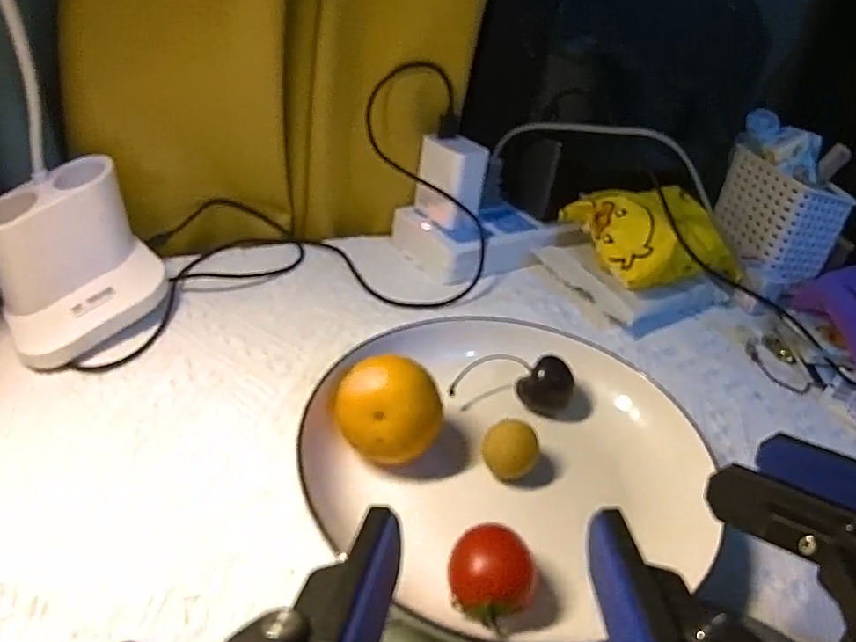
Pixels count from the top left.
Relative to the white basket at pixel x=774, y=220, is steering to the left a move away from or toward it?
Away from
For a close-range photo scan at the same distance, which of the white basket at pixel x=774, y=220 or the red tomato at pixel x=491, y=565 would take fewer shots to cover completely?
The red tomato
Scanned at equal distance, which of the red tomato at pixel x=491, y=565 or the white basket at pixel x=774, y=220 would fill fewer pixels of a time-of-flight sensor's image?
The red tomato
